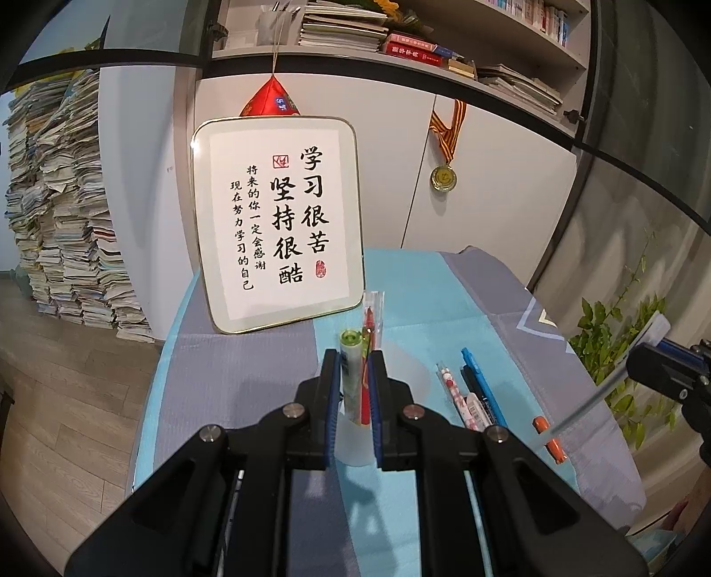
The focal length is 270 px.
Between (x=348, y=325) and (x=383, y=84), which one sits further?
(x=383, y=84)

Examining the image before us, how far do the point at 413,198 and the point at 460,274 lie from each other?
25.7 cm

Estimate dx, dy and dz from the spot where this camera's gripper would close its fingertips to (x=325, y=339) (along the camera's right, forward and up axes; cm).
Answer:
(-3.6, 17.6, -2.2)

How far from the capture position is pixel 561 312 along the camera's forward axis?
0.792m

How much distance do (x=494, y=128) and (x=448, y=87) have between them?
151 mm

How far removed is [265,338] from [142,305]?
64.8cm

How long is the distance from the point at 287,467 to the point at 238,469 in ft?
0.057

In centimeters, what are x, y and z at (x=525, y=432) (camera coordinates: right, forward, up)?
(18.9, 23.1, -16.0)

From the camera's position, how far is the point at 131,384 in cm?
65.0

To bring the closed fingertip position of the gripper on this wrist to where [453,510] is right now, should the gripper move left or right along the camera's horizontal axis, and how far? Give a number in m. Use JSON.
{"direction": "right", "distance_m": 0.021}

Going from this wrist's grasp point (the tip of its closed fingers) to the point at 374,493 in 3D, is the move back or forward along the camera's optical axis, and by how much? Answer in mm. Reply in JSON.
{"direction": "forward", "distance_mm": 49}

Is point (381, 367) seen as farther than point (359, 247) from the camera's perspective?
No

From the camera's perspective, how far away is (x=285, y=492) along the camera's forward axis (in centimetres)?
5.0

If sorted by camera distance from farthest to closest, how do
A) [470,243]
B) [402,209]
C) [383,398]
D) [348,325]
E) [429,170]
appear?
[470,243]
[402,209]
[429,170]
[348,325]
[383,398]

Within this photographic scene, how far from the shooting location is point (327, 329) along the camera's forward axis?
319 millimetres

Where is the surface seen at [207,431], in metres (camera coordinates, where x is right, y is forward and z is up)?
(-0.045, 0.064, -0.042)

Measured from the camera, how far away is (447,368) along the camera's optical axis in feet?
0.938

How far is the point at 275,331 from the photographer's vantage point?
30.3 cm

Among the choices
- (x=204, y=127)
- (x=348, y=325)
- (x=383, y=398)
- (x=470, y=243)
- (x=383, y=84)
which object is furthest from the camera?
(x=470, y=243)

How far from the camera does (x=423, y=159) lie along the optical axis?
1.846 ft

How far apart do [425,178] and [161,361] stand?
62.4cm

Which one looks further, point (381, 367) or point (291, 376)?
point (291, 376)

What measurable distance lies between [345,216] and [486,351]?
0.820 ft

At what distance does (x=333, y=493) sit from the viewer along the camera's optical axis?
17.6 cm

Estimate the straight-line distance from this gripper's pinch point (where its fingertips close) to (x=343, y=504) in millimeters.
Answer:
143

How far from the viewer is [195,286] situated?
0.336m

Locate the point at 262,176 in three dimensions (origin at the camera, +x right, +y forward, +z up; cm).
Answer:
(-10.1, 26.2, 12.2)
